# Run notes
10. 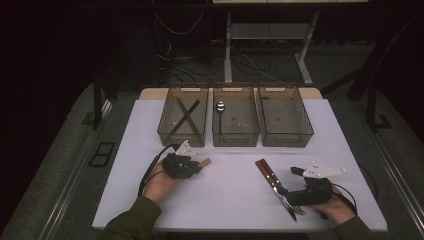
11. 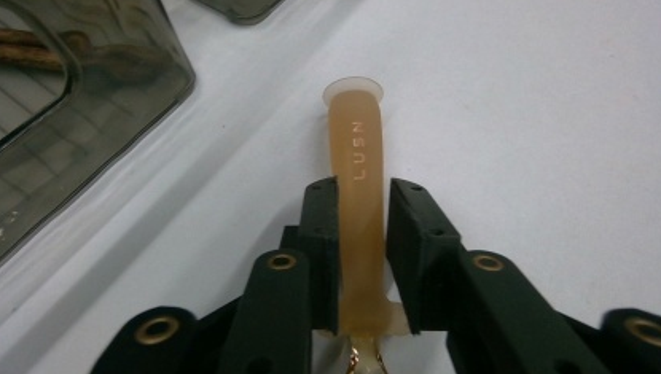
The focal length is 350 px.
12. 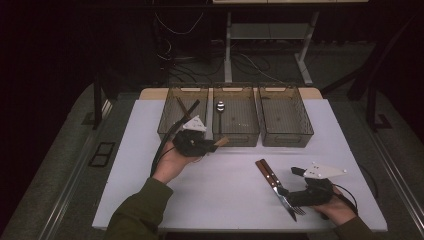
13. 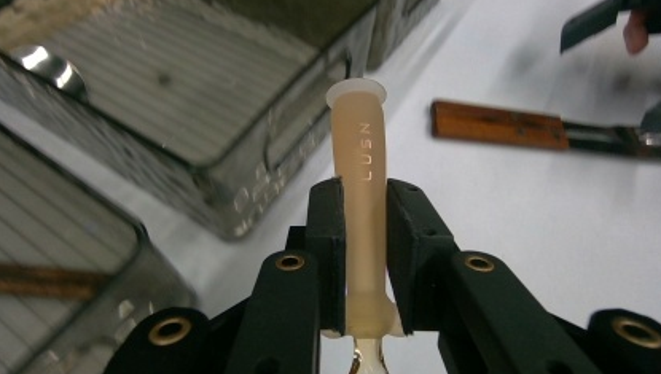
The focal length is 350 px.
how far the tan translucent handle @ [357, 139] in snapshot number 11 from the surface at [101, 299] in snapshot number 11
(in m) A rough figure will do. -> 0.09 metres
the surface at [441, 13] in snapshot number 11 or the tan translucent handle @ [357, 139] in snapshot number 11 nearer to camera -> The tan translucent handle @ [357, 139] in snapshot number 11
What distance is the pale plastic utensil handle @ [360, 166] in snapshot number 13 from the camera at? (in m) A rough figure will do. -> 0.09 metres
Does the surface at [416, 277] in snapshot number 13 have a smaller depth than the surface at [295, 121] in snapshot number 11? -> Yes
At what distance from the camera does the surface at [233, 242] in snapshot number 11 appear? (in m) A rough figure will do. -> 0.11 metres
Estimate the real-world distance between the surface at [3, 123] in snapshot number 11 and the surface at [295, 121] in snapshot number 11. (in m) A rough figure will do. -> 0.10 metres
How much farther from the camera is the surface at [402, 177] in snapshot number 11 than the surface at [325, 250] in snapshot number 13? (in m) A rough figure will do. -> 0.05 metres
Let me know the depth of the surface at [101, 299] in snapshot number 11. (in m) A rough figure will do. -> 0.10 metres
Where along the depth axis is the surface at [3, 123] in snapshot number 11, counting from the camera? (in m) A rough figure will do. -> 0.12 metres
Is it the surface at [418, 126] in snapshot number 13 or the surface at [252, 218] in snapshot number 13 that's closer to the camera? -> The surface at [252, 218] in snapshot number 13
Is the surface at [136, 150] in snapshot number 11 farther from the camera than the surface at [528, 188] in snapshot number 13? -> No
